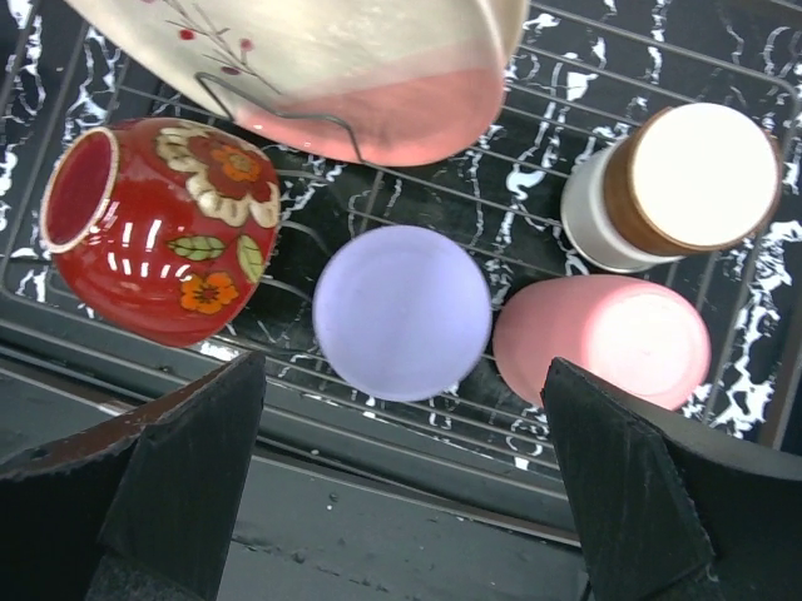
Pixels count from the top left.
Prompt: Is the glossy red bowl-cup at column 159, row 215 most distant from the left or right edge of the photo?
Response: Right

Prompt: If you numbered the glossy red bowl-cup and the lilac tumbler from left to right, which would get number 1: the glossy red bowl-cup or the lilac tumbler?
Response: The glossy red bowl-cup

